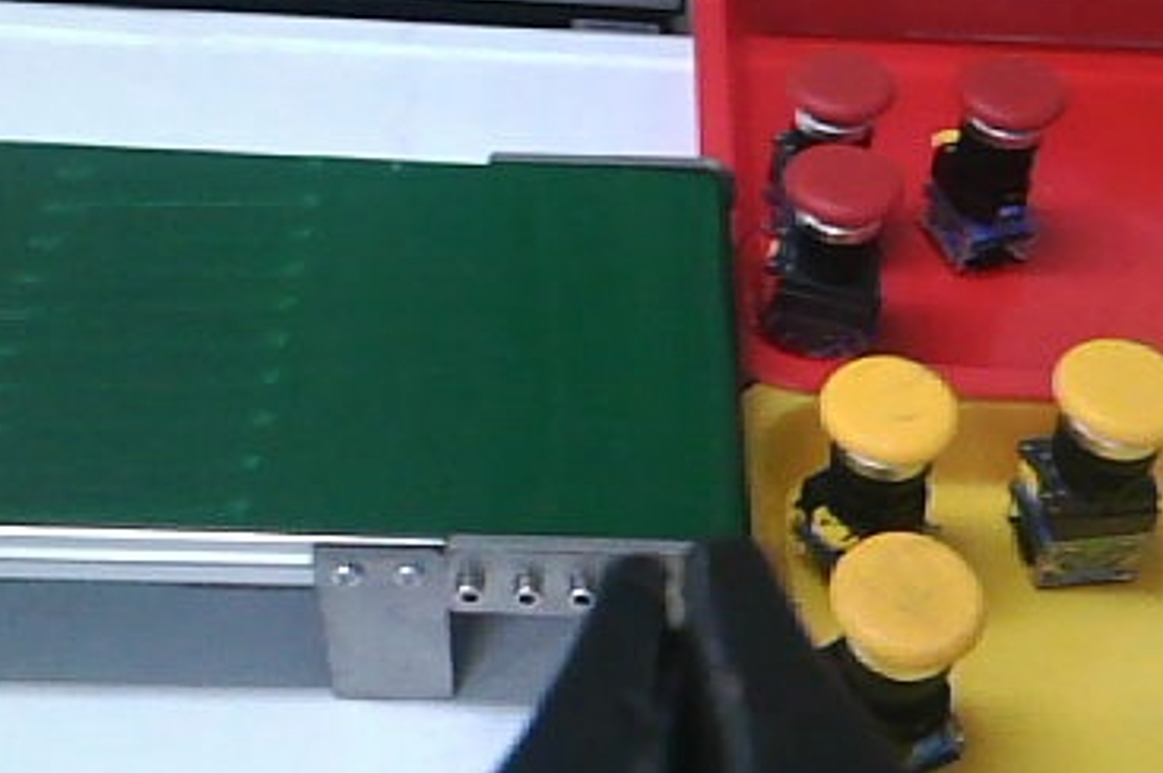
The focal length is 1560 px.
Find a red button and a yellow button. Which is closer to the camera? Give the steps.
Red button: at (844, 90), depth ~ 52.7 cm
Yellow button: at (907, 597), depth ~ 37.9 cm
Compare the depths: 37.9 < 52.7
Closer: yellow button
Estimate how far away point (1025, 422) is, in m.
0.489
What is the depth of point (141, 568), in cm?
39.6
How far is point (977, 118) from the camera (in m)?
0.531
